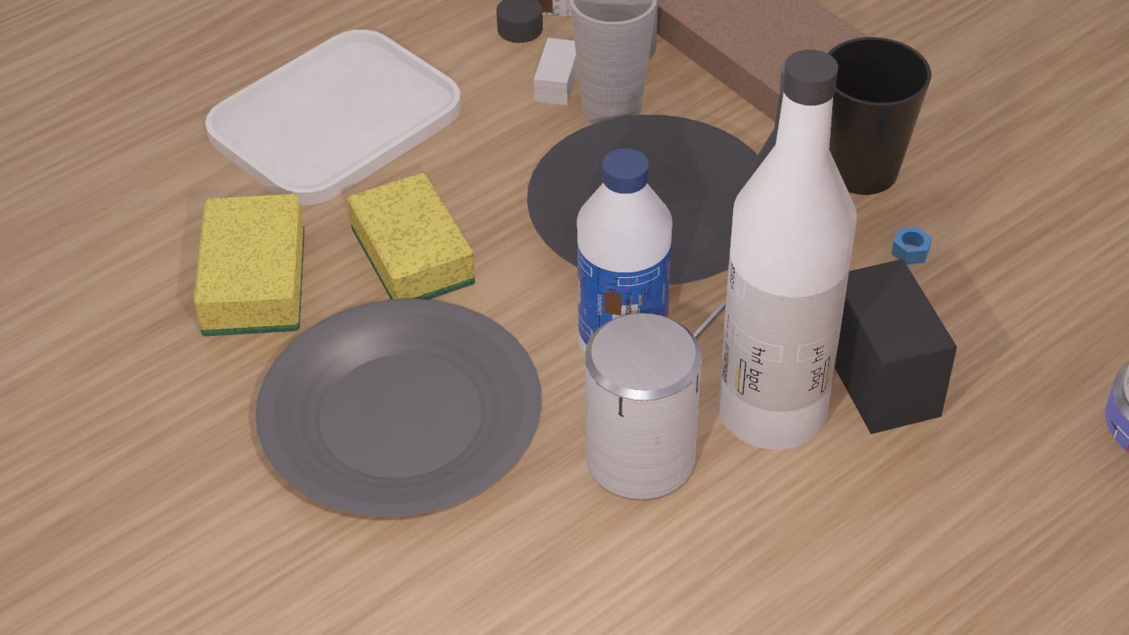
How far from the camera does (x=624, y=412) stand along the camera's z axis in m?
1.09

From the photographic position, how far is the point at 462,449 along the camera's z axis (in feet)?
3.90

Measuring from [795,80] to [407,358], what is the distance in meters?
0.39

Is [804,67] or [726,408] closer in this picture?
[804,67]

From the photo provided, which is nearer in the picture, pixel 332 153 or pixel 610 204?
pixel 610 204

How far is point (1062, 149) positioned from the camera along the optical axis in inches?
54.90

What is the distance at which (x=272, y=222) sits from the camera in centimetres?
129.4

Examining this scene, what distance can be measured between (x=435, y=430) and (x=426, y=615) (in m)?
0.15

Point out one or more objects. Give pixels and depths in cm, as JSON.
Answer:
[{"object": "box", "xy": [893, 348], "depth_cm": 115.2}, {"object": "cup", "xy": [875, 126], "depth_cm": 129.8}]

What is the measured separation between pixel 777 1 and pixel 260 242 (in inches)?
19.67

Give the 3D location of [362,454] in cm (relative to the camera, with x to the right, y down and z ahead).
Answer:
(-13.7, 9.3, 118.6)

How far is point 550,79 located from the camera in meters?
1.43

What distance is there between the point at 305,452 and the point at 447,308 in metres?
0.16

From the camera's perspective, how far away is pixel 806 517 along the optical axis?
1149mm

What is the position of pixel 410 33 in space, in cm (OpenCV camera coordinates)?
(-13.3, -24.6, 150.9)

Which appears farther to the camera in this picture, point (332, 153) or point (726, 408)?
point (332, 153)

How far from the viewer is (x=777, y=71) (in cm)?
141.7

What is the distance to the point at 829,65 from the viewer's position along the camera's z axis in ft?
3.26
